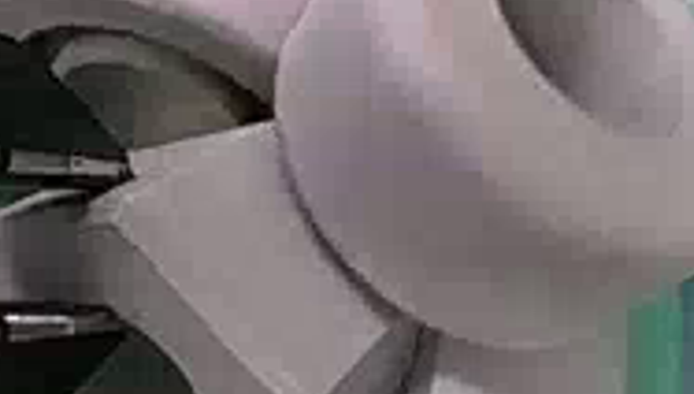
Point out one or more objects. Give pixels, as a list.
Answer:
- abutting ring [402,146]

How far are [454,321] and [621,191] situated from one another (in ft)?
0.14

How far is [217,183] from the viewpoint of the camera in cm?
15.1

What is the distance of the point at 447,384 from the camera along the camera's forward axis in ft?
0.55

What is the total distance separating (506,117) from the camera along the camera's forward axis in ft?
0.42

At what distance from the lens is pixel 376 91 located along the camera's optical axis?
13.5 cm

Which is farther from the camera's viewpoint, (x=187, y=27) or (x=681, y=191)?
(x=187, y=27)

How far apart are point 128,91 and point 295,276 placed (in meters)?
0.08

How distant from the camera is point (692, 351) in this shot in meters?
0.17

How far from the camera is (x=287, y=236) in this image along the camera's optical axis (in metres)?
0.15

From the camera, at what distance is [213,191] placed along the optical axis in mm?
150

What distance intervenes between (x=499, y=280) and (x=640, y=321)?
68 mm

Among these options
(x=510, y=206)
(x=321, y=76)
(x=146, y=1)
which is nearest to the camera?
(x=510, y=206)

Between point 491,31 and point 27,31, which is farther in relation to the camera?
point 27,31

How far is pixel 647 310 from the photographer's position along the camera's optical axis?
0.19 meters

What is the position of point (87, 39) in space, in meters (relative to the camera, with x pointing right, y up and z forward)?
(-0.058, 0.035, 0.191)

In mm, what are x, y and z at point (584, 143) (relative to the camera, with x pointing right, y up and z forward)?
(41, 9, 135)
